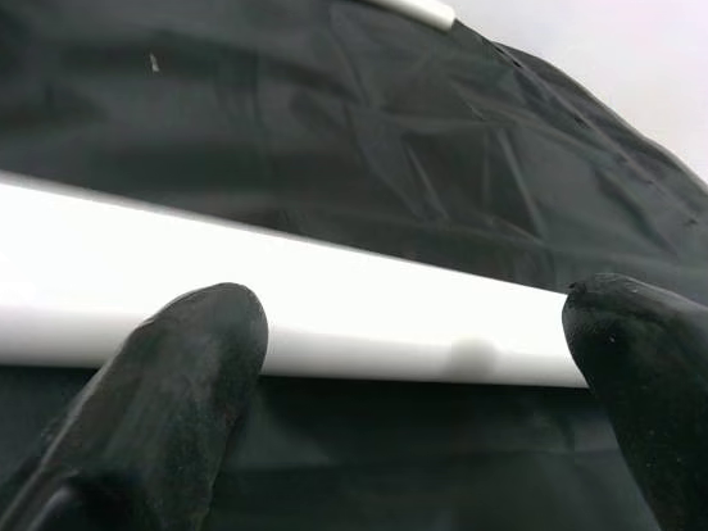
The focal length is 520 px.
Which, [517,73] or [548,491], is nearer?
[548,491]

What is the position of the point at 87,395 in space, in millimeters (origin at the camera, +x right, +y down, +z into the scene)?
(-31, 15, 62)

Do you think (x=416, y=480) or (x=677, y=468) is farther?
(x=416, y=480)

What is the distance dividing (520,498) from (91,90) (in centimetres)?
20.0

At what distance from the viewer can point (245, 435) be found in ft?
0.368

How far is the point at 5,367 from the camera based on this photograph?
0.355ft

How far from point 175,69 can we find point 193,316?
0.198 meters

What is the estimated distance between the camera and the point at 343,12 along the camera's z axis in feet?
1.490

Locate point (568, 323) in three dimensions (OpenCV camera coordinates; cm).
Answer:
(4.1, 1.1, 9.7)

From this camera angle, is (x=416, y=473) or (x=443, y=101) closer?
(x=416, y=473)

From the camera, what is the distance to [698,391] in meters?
0.063

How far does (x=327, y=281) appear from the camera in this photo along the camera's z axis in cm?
12.1

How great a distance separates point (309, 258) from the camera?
0.121 metres

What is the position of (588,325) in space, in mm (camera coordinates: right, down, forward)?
(41, 10, 89)

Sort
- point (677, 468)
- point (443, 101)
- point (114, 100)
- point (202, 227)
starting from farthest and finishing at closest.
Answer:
point (443, 101) > point (114, 100) > point (202, 227) > point (677, 468)

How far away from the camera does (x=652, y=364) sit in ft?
0.236

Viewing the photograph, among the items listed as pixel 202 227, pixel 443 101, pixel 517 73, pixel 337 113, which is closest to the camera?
pixel 202 227

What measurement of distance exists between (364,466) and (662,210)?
0.324 metres

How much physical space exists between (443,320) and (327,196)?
0.081 m

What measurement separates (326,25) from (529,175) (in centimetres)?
21.0

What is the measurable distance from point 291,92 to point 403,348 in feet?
0.596

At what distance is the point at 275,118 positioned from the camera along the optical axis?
0.771 ft

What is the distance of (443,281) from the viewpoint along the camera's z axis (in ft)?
0.461
